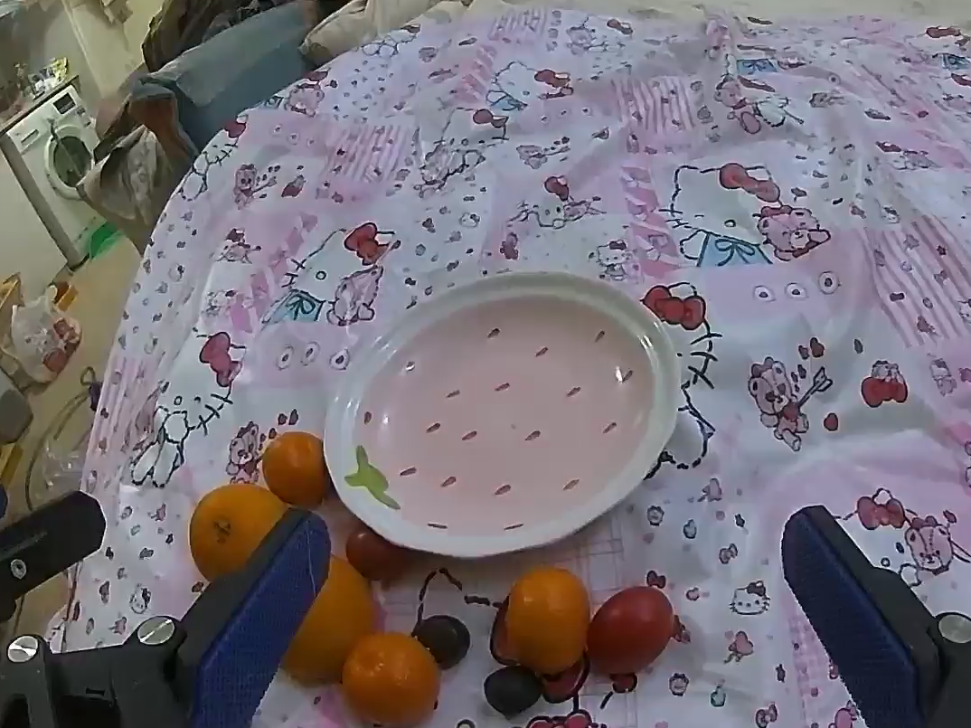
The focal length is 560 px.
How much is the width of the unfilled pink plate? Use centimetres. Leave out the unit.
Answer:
19.6
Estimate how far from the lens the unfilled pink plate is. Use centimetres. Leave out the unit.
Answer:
33.0
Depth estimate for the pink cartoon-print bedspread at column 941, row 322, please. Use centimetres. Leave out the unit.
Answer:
28.5
